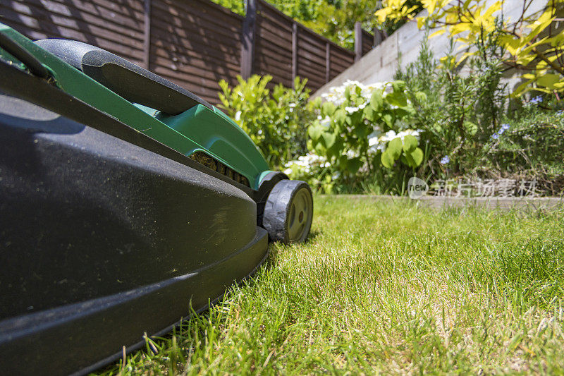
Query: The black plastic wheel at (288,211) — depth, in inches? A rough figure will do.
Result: 29
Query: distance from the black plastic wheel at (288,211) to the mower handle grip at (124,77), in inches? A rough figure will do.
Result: 15
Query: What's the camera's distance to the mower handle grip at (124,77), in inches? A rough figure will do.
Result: 21
